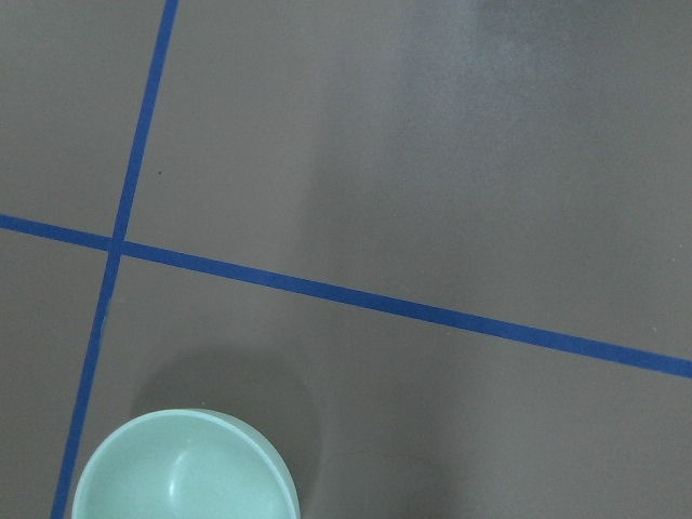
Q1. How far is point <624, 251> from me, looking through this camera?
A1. 30.1 cm

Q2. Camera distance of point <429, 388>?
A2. 31.5 cm

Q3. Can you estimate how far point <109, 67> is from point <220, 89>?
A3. 8.9 cm

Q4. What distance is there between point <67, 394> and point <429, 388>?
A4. 25.6 cm

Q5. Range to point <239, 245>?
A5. 34.2 cm

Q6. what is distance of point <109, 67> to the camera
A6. 36.7 cm

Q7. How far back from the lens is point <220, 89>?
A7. 35.1 cm

